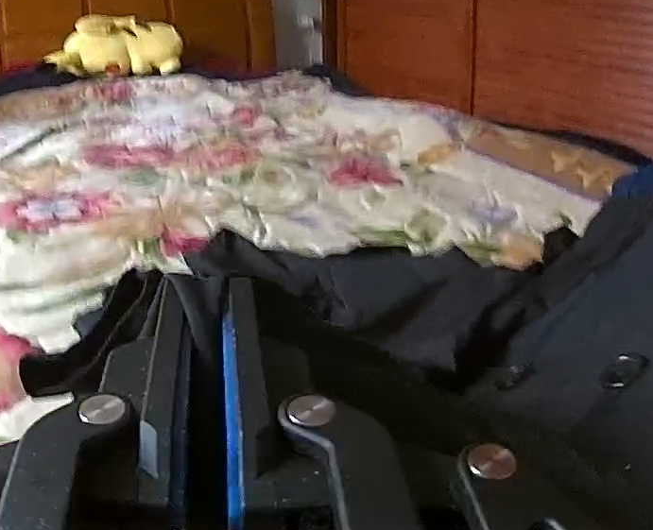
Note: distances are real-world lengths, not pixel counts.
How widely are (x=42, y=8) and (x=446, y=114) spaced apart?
142.7 cm

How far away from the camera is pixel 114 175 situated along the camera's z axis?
3.284 ft

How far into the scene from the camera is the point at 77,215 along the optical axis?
0.804m

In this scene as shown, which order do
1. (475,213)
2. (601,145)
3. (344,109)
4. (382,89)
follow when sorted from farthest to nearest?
1. (382,89)
2. (344,109)
3. (601,145)
4. (475,213)

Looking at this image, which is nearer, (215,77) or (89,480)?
(89,480)

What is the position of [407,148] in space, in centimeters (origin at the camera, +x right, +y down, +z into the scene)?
(16.4, -22.3, 113.6)

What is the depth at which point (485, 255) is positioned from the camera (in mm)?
734

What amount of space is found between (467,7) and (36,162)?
110.9cm

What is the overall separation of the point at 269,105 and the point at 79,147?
1.981ft

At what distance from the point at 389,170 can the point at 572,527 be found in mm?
1004

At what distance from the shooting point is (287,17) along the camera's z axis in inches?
88.82

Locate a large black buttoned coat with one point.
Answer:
[629, 351]

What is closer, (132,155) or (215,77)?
(132,155)

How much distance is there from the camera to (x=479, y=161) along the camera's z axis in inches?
41.09

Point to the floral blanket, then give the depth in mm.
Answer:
(203, 172), 1034 mm

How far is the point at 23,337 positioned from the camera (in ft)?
1.673

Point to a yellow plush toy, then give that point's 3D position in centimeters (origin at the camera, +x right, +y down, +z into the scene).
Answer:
(118,46), at (-65.1, -68.6, 167.8)

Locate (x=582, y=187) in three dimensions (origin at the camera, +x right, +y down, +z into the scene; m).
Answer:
(0.434, -0.110, 0.914)

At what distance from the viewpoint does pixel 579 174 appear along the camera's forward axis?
3.101ft

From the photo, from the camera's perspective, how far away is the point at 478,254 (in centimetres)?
73.3
